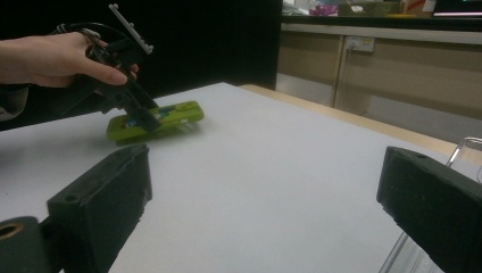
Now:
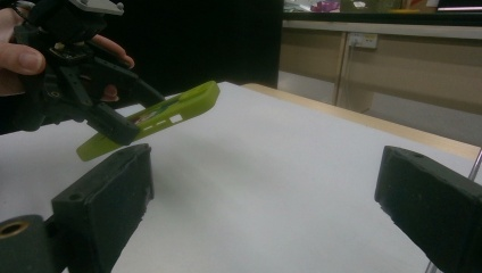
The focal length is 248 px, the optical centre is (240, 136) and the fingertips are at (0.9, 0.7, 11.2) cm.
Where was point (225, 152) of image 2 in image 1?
[221, 150]
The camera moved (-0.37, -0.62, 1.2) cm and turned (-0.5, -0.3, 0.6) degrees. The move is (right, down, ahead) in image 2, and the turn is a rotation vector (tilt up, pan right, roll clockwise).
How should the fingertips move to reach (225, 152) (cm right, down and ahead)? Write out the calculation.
In image 1: (221, 150)
Lens distortion: small
With the camera's turn undone = (221, 150) rotated by (0.5, 0.3, -0.6) degrees = (222, 148)
Disparity in y = 148 - 152 = -4 px, too small to triangulate
Depth by eye ≈ 35.8 cm
Right of the camera = (x - centre x) · depth / focal length = (225 - 240) · 35.8 / 248 = -2.2 cm
Down from the camera = (y - centre y) · depth / focal length = (152 - 136) · 35.8 / 248 = 2.3 cm
From the fingertips = (right, down, depth) - fingertips = (-2.2, 2.3, 35.8) - (0.9, 0.7, 11.2) = (-3.1, 1.6, 24.6) cm
If I closed now, would that point be between the fingertips? no
